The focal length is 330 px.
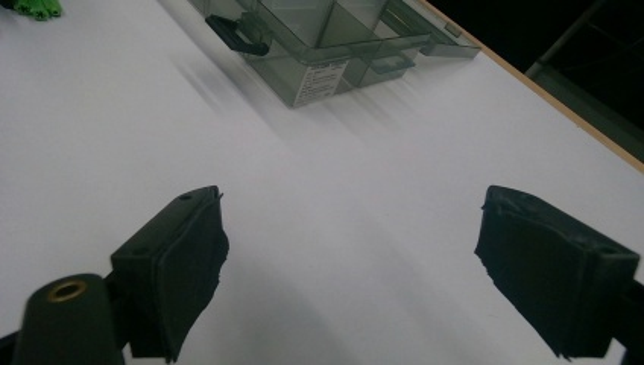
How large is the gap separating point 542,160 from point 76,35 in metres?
0.338

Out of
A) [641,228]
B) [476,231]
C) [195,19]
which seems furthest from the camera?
[641,228]

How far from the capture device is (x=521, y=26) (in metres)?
1.398

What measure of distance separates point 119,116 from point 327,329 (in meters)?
0.134

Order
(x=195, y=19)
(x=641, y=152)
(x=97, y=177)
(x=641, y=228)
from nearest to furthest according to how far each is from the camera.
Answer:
(x=97, y=177), (x=195, y=19), (x=641, y=228), (x=641, y=152)

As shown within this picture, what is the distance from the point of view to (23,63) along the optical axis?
0.154 metres

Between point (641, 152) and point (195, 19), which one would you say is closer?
point (195, 19)

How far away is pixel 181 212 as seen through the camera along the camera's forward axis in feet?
0.245

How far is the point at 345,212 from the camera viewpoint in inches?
6.55

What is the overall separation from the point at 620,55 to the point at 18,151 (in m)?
1.755

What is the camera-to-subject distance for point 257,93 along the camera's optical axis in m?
0.199

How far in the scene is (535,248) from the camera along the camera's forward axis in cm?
7.2

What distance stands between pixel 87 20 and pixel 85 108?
7.4 centimetres

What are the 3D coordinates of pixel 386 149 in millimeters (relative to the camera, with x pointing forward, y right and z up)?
(210, 41, 21)

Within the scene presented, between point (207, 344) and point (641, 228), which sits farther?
point (641, 228)

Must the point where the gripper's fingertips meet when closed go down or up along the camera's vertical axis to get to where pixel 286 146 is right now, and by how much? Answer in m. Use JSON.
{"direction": "up", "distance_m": 0.026}

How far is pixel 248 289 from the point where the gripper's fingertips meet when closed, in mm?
52

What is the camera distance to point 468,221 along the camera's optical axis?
0.195 metres

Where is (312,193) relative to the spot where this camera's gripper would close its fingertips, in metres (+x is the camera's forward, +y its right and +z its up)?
(0.054, -0.013, 0.001)

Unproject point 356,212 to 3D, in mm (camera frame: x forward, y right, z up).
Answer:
(169, 18, -15)

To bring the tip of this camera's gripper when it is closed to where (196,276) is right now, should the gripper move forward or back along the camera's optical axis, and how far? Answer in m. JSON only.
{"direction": "back", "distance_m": 0.039}

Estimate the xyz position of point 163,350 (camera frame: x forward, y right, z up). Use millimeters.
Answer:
(61, -29, -31)

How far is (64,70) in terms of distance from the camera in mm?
159

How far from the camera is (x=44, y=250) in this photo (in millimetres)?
110

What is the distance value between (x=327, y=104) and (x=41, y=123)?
5.82 inches

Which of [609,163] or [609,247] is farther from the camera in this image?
[609,163]

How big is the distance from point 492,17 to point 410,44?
63.13 inches
